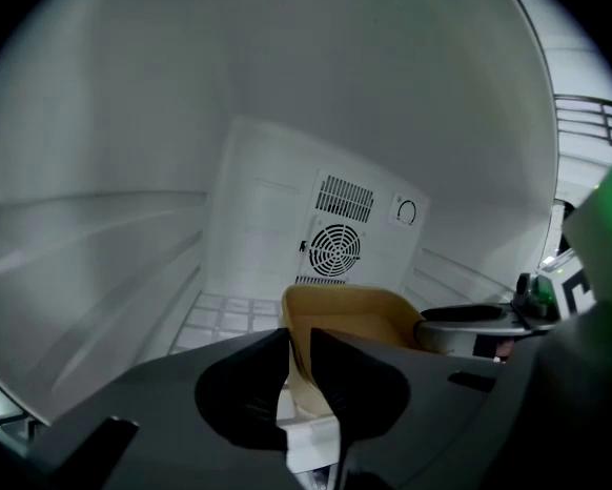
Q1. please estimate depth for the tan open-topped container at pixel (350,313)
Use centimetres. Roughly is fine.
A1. 16cm

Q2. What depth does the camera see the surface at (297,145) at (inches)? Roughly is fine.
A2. 7in

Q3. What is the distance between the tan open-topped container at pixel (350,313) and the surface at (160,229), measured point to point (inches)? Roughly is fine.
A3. 7in

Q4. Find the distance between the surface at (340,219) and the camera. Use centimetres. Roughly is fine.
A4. 22cm

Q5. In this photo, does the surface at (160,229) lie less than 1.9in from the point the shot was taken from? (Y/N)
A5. N

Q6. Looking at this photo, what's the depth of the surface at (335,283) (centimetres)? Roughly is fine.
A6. 25cm

